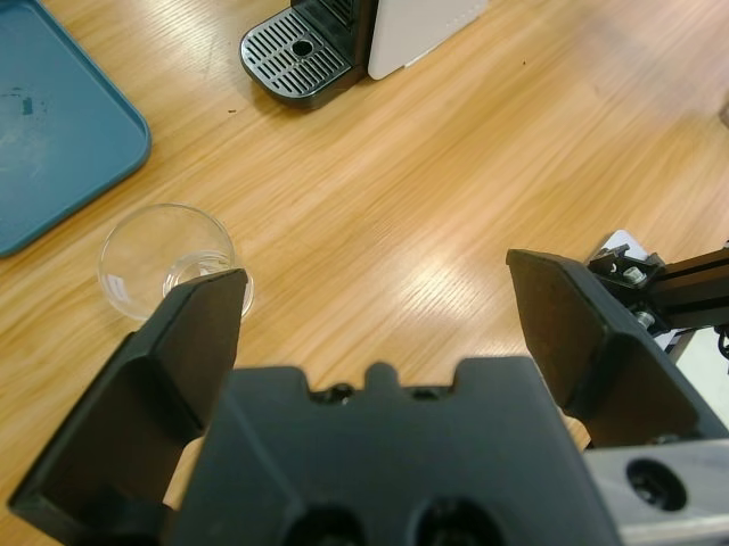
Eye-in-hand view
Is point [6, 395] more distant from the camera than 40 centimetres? no
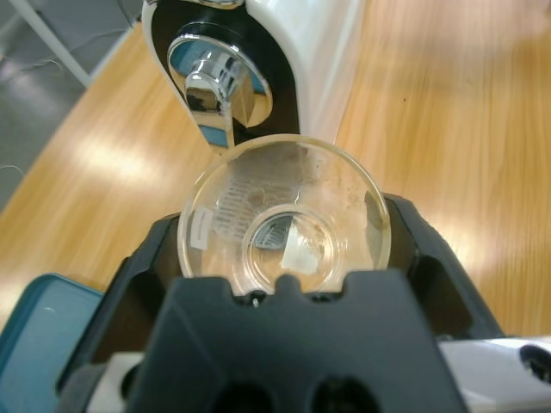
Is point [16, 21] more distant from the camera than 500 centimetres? no
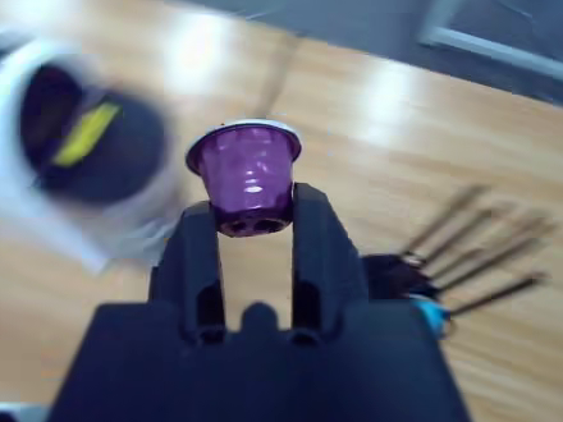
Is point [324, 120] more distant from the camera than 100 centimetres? no
